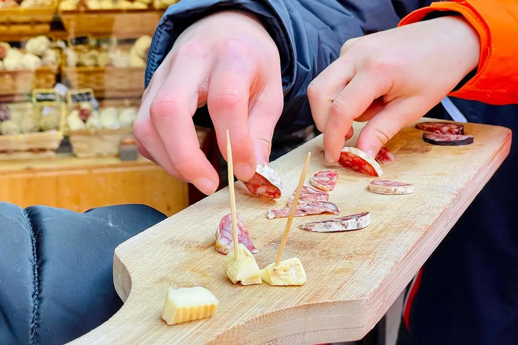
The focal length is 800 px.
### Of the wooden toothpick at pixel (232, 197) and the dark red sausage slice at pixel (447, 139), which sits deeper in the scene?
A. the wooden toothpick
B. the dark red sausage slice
B. the dark red sausage slice

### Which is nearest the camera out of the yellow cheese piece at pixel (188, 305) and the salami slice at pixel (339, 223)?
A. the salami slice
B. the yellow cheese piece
B. the yellow cheese piece

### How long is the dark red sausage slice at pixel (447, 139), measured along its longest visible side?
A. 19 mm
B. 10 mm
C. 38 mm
C. 38 mm

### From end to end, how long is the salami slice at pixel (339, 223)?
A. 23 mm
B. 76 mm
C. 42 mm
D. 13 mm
C. 42 mm

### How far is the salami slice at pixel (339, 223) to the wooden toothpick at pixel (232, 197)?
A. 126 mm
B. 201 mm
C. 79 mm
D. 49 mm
C. 79 mm

